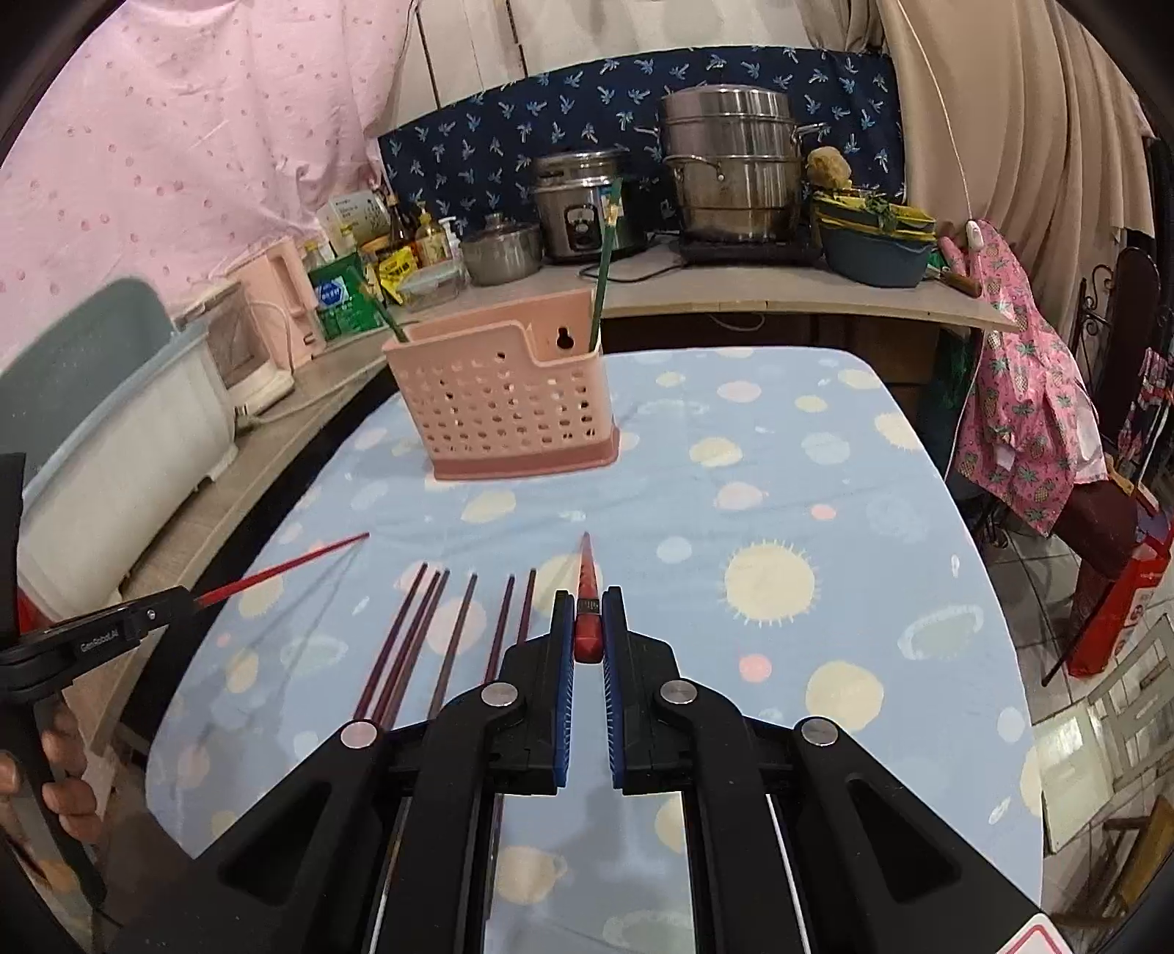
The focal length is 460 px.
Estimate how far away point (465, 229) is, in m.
1.168
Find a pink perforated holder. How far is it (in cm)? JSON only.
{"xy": [507, 395], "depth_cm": 36.7}
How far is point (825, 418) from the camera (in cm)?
40.0
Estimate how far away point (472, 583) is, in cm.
32.7
